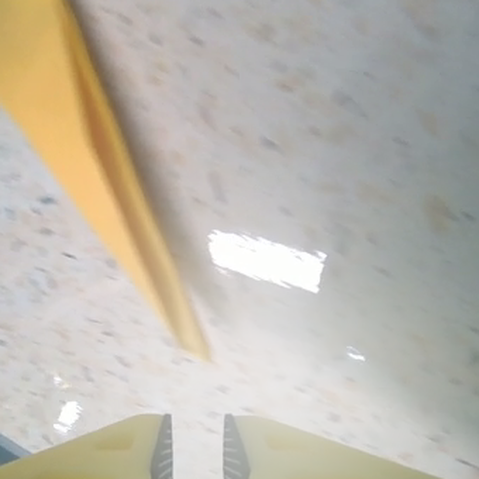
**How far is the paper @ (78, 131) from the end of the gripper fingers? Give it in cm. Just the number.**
6.9

